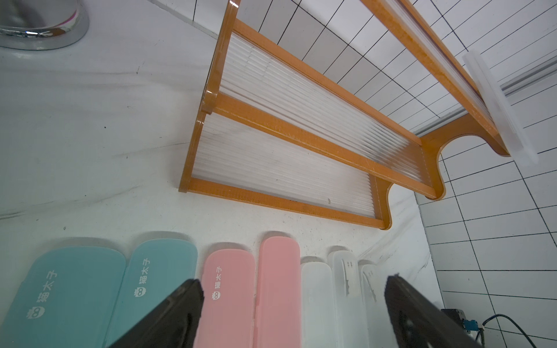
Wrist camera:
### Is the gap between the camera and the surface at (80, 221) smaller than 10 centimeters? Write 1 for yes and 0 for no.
0

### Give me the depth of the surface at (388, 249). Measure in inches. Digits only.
20.9

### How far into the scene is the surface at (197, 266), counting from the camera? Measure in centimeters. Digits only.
27.7

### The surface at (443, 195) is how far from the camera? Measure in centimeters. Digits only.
41.2

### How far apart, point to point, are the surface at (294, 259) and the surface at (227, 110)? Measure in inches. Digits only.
10.3

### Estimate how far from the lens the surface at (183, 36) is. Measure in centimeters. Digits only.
39.1

